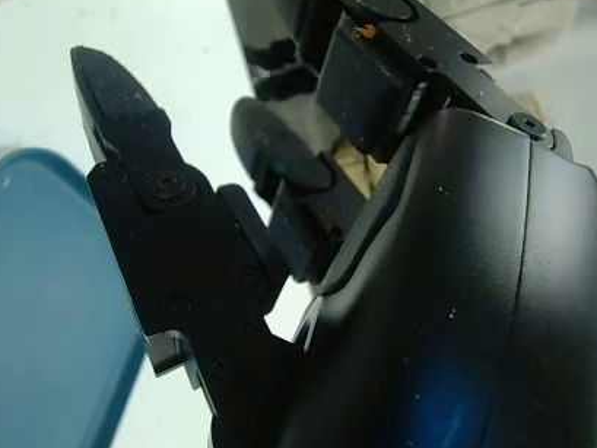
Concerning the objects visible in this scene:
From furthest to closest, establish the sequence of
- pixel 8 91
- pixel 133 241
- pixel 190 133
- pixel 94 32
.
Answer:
pixel 190 133 → pixel 94 32 → pixel 8 91 → pixel 133 241

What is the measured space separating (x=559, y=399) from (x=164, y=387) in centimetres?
37.5

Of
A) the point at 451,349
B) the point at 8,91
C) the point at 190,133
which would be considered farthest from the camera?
the point at 190,133

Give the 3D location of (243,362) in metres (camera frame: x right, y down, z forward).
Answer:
(-0.008, 0.021, 0.068)

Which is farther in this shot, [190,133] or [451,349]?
[190,133]

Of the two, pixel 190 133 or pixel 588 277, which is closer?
pixel 588 277

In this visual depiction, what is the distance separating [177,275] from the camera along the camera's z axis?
73mm

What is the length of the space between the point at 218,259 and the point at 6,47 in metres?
0.278

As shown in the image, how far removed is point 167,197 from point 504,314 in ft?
0.189

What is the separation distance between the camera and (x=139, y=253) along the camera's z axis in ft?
0.243

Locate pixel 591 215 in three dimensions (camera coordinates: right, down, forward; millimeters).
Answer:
(45, -1, 67)

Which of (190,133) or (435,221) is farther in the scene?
(190,133)

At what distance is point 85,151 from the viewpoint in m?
0.313

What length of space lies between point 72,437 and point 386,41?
32.1cm

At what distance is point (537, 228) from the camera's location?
0.062 m

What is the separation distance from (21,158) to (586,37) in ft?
10.329

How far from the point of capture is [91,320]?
0.313 m

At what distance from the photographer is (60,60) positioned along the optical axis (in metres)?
0.300

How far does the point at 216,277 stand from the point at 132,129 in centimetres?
3.7

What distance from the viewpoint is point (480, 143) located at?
0.068 metres

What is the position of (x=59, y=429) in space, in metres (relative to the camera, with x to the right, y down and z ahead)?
(-0.154, 0.133, 0.287)

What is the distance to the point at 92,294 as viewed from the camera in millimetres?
313

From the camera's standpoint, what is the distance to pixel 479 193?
63mm
